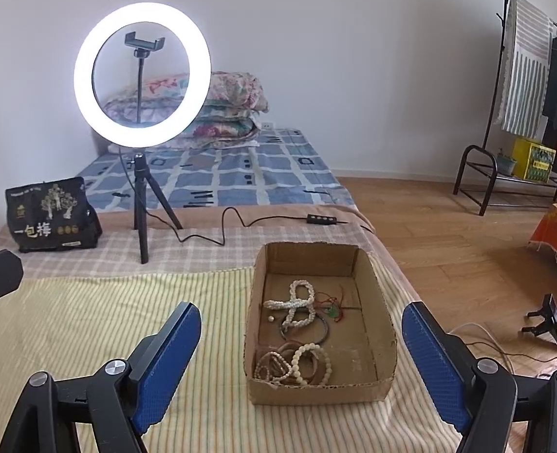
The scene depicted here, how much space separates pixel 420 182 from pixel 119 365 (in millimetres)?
2155

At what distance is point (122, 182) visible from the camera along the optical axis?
2.911 feet

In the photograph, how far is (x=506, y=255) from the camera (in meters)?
1.145

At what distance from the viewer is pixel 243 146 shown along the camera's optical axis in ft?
4.203

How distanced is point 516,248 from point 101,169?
1.979 m

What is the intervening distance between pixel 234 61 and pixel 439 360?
5.700 ft

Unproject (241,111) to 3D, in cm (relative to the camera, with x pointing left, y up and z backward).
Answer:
(15.7, 47.2, -117.3)

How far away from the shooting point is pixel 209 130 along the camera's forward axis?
120.9 cm

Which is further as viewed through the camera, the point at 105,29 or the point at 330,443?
the point at 105,29

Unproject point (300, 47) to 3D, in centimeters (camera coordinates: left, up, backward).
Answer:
(-10.9, 101.2, -147.6)

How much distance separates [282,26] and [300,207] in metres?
1.250

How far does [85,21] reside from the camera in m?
0.814

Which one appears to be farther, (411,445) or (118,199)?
(118,199)

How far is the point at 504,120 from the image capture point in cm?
135.6

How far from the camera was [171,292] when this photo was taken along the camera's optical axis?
1.504 feet

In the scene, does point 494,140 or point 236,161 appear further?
point 494,140

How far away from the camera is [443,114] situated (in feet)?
5.621

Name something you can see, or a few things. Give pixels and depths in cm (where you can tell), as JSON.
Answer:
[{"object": "black bag", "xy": [52, 215], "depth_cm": 50.8}, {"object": "white pearl strand", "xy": [295, 303]}, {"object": "lit ring light", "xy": [142, 71]}, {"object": "striped cloth", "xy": [113, 339], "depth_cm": 36.3}, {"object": "green pendant", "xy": [332, 312], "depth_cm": 43.1}, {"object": "dark bangle", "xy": [305, 327]}]
